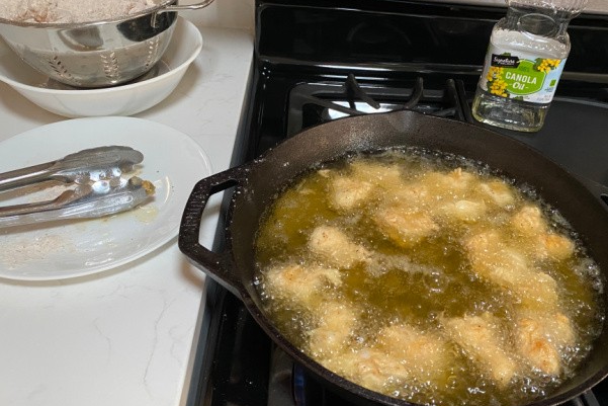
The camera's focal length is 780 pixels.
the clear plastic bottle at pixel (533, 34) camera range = 990 millimeters
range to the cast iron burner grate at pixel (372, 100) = 988 millimeters
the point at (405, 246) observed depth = 804 millimeters
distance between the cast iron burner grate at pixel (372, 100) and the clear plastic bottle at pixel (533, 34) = 220 millimeters
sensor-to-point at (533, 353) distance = 699 millimeters
